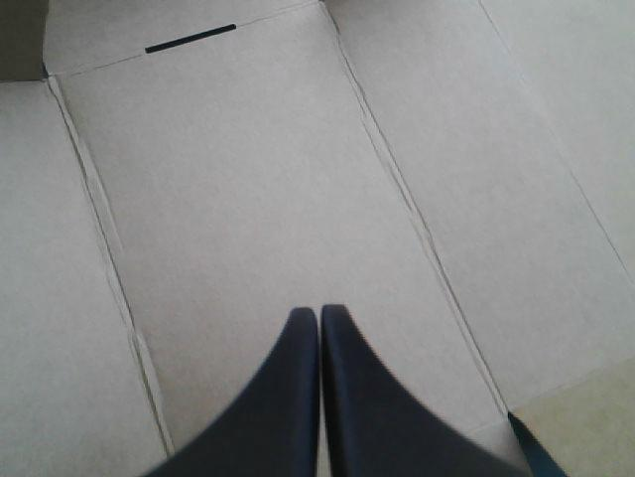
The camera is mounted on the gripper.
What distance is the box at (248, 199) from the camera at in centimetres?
29.4

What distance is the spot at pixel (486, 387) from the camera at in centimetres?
28.0

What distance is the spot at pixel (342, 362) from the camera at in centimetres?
8.9

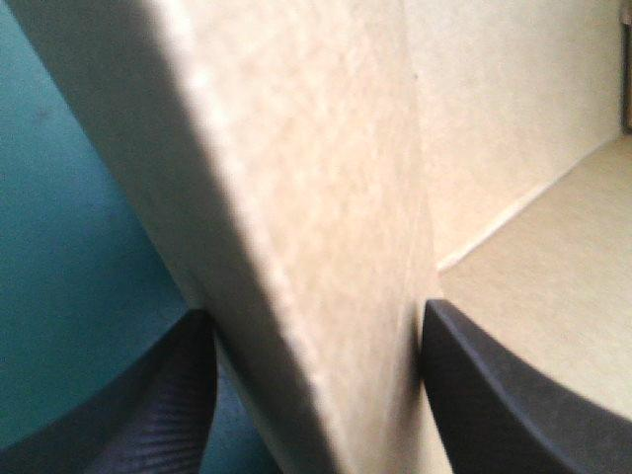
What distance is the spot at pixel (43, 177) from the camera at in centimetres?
21.4

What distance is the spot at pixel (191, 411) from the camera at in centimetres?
9.7

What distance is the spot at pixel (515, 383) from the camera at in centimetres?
8.0

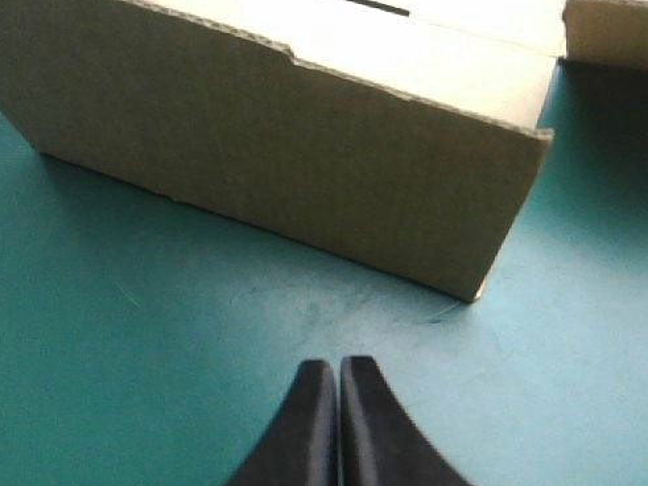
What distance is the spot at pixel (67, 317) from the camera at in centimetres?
23.5

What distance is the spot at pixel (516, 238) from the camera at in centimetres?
23.0

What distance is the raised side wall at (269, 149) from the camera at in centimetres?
18.3

